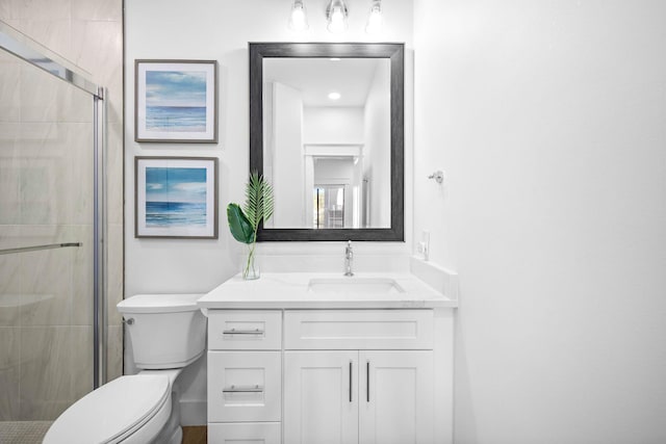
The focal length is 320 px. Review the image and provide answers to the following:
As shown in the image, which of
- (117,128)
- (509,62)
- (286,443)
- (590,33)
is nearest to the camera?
(590,33)

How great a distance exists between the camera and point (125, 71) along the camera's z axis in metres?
1.83

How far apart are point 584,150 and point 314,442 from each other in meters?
1.33

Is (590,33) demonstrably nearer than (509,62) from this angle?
Yes

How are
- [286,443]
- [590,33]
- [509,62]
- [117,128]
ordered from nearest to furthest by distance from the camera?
[590,33] < [509,62] < [286,443] < [117,128]

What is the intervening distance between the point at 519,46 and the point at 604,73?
1.08 ft

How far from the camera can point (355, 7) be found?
188 centimetres

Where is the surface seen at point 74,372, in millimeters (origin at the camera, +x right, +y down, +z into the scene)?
(-1290, 753, 1616)

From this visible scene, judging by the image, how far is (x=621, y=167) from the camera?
590 mm

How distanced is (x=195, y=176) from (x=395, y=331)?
136cm

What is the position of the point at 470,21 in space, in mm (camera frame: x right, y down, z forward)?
(496, -722, 1165)

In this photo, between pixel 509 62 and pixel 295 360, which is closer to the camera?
pixel 509 62

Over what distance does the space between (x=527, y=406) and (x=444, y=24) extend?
146cm

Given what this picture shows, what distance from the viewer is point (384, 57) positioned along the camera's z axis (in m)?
1.87

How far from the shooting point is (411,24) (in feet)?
6.17

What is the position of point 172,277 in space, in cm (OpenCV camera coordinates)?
(-92, 32, 186)

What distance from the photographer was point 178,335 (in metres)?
1.60

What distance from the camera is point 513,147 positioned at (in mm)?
918

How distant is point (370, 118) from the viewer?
1870 mm

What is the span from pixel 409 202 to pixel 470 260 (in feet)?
2.51

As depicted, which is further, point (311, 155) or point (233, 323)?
point (311, 155)

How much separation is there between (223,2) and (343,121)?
3.16 ft

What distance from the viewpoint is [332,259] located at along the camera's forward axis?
189 centimetres
